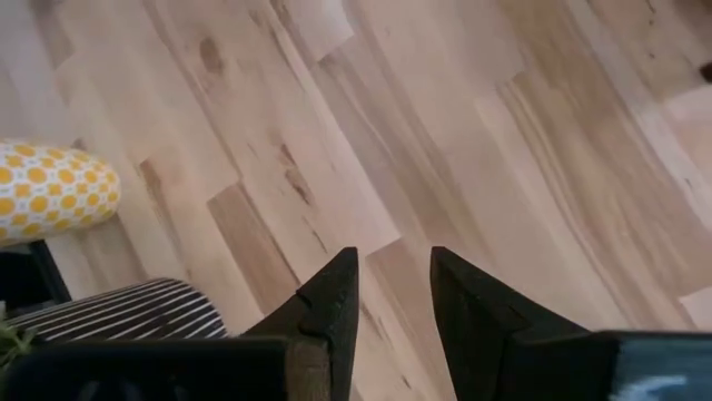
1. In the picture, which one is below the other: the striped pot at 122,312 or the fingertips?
The striped pot at 122,312 appears below the fingertips in the picture.
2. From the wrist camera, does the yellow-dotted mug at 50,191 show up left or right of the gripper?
Hmm, left.
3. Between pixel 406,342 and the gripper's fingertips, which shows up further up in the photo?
The gripper's fingertips are further up in the photo.
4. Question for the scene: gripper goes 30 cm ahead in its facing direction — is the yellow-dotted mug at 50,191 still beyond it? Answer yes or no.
no
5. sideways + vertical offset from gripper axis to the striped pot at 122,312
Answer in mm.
The sideways and vertical offset from the gripper's axis to the striped pot at 122,312 is 172 mm left and 99 mm down.
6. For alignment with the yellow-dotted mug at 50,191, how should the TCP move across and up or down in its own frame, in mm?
The in-plane displacement from the gripper axis to the yellow-dotted mug at 50,191 amounts to 235 mm left and 28 mm down.
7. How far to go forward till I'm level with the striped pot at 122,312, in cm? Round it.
Approximately 10 cm.
